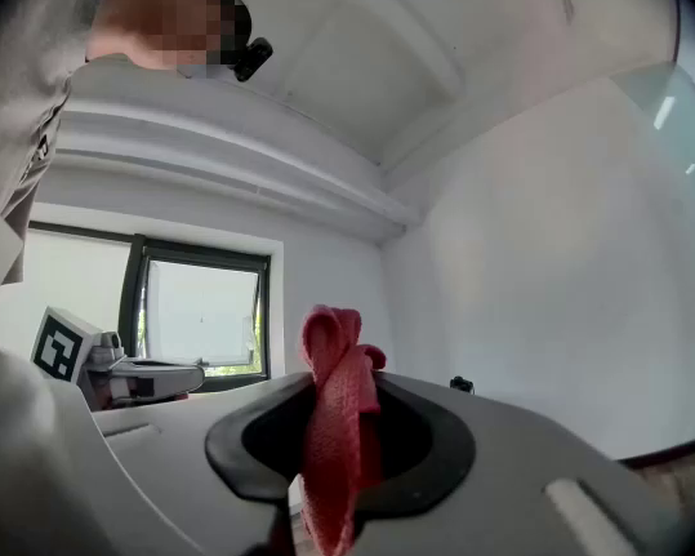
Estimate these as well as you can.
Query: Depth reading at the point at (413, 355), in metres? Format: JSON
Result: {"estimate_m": 1.52}
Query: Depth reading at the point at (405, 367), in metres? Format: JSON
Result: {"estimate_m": 1.57}
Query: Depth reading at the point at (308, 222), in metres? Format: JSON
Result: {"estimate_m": 1.45}
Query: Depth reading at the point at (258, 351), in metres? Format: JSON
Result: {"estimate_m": 1.31}
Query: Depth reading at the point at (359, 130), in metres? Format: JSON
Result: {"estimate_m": 1.79}
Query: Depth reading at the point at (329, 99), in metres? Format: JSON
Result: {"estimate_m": 1.43}
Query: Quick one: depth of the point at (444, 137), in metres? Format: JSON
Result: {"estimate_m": 1.37}
